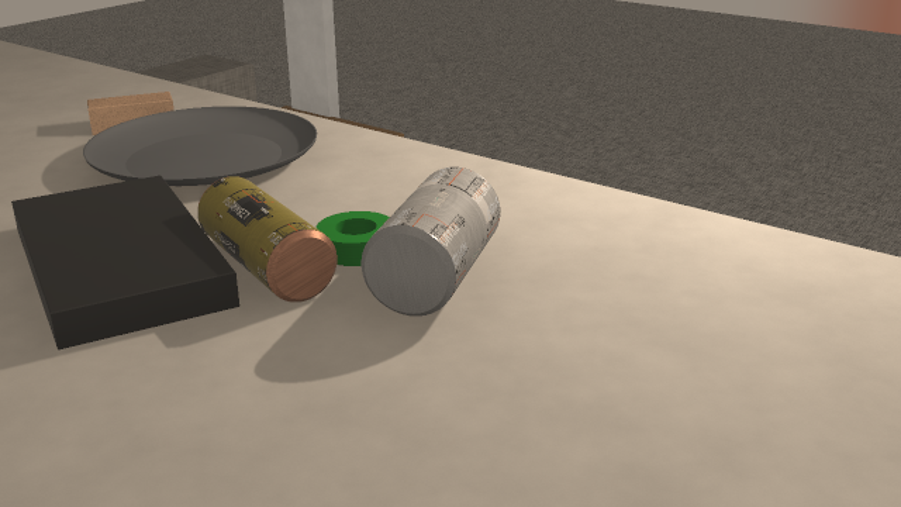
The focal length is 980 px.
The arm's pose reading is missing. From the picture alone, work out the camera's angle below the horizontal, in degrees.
25
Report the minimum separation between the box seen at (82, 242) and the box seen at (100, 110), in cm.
22.3
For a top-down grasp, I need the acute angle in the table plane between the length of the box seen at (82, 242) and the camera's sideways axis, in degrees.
62
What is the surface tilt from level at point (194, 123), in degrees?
23
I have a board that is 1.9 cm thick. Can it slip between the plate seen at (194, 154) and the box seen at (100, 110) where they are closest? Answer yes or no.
No.
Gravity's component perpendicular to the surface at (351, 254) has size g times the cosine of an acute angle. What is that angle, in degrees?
90
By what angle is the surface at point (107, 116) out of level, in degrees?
90
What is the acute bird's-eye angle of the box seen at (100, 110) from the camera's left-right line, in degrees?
20
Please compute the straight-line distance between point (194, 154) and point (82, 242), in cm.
26.3
